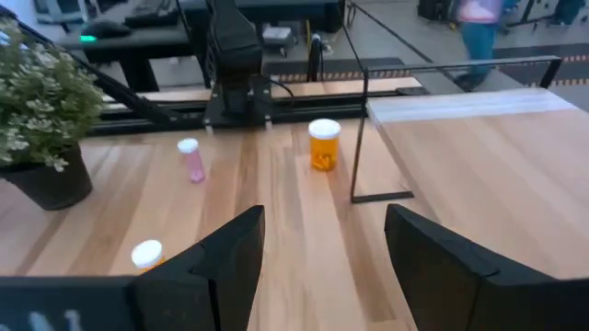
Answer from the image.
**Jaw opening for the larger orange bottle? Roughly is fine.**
Something like 4 centimetres.

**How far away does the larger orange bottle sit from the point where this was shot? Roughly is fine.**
About 43 centimetres from the camera.

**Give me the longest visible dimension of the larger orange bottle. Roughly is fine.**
8 centimetres or so.

